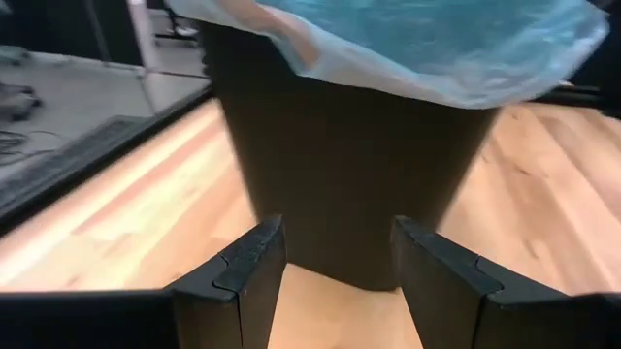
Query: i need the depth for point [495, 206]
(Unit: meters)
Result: 0.35
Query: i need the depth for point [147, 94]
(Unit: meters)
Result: 2.50
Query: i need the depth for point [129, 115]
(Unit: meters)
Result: 2.17
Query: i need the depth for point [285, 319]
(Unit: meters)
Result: 0.23
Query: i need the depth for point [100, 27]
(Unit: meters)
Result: 2.80
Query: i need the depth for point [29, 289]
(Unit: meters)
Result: 0.25
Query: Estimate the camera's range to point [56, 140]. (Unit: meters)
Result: 1.87
